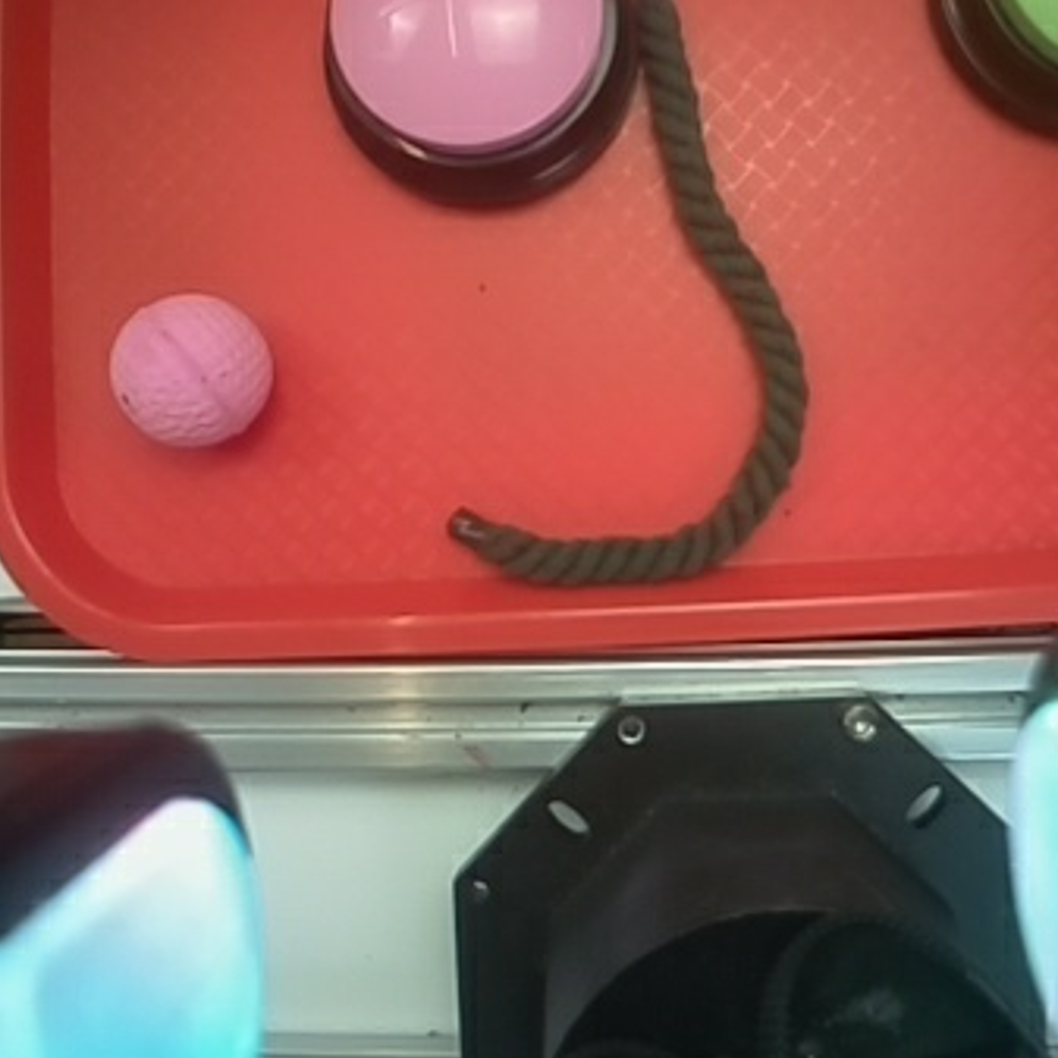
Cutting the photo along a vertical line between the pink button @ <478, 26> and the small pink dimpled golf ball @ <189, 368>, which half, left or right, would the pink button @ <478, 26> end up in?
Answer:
Right
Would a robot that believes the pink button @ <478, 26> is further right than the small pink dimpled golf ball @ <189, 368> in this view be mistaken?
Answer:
No
